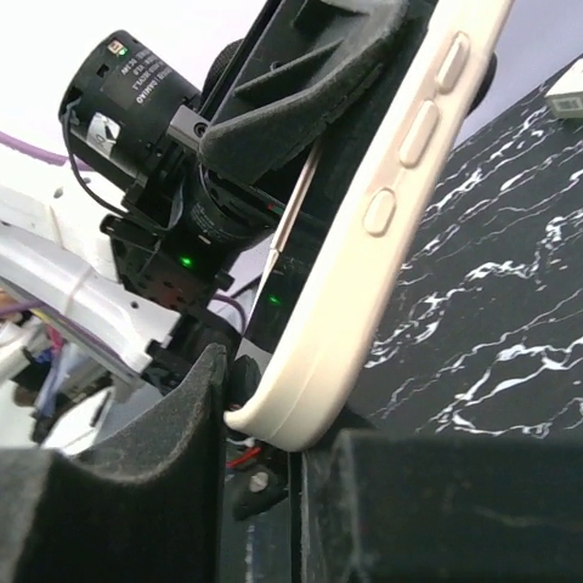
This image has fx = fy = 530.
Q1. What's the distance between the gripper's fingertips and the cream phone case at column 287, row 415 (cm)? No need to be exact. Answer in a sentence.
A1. The Euclidean distance from the gripper fingertips to the cream phone case at column 287, row 415 is 6cm.

